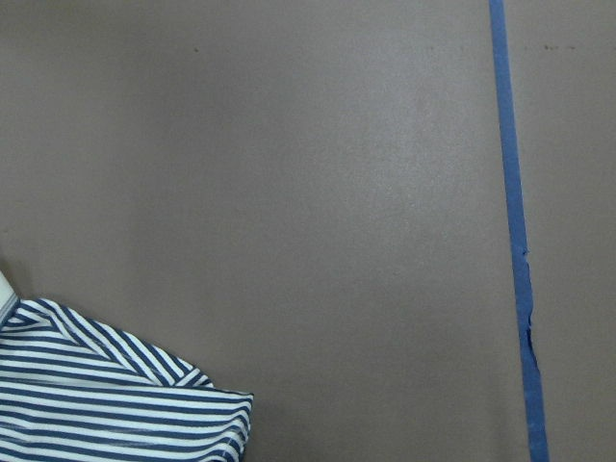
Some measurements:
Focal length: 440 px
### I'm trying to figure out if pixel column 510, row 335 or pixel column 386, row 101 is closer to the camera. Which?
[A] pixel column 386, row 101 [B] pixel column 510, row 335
B

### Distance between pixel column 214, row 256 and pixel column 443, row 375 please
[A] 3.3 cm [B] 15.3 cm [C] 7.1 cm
B

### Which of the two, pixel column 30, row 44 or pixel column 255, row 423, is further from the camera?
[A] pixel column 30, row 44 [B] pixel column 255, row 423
A

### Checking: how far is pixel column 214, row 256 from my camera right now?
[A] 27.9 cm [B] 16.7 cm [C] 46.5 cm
A

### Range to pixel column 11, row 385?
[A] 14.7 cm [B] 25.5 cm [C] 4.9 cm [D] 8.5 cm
B

